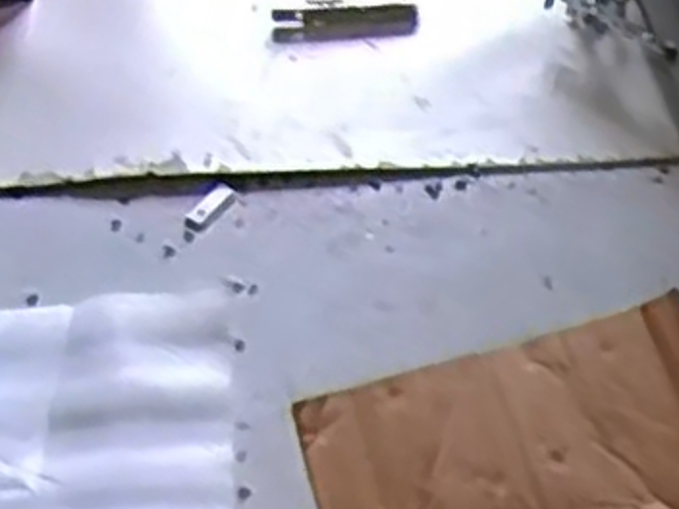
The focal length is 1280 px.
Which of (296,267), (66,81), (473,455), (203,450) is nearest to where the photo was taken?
(473,455)

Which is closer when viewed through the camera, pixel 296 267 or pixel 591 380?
pixel 591 380

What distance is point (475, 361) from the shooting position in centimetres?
80.4

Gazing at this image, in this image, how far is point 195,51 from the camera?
1237mm

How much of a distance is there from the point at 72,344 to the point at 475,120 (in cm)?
41.1

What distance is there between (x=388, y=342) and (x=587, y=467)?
11.89 inches

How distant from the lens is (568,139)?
1158mm

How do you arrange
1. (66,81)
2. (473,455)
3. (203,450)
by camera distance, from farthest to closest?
(66,81) → (203,450) → (473,455)

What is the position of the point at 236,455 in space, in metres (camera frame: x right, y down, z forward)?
(-0.076, 0.151, 0.980)

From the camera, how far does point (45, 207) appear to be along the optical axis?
3.754 ft

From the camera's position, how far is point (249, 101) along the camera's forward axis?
120.3 cm

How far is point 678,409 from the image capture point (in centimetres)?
79.4

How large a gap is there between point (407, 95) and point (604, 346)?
1.500 feet

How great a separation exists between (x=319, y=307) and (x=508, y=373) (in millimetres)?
295

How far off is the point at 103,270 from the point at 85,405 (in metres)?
0.15

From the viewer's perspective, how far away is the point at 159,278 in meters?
1.07

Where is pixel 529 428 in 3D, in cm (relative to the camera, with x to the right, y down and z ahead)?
(11.7, 10.7, 78.2)

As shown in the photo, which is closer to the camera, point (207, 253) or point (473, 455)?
point (473, 455)

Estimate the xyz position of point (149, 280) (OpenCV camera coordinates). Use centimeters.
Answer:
(-15.3, 2.1, 107.6)

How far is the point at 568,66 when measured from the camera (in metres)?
1.21

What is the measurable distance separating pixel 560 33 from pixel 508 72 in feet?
0.22

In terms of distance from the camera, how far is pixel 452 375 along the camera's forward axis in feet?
2.63

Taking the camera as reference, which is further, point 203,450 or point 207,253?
point 207,253
